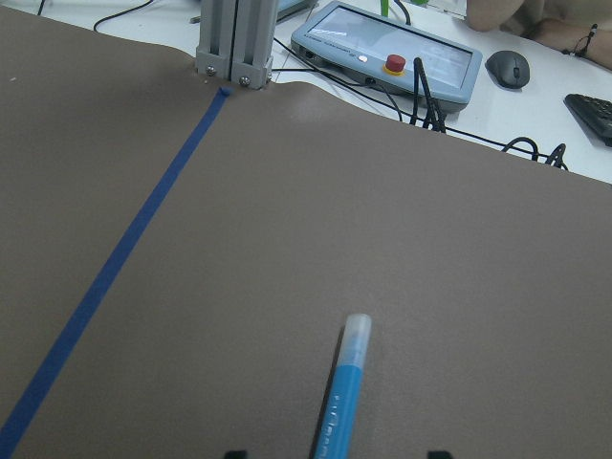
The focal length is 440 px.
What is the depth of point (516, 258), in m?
0.385
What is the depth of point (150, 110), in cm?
41.9
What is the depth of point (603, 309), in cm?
36.5
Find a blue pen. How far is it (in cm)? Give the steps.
Location: (340, 391)
Edges: (332, 384), (359, 390)
Size in the image = sqrt((359 - 332)^2 + (390 - 384)^2) = 28 px
Actual size: about 1.7 cm
Distance from the camera = focal length * actual size / size in the image = 440 * 1.7 / 28 = 26.7 cm
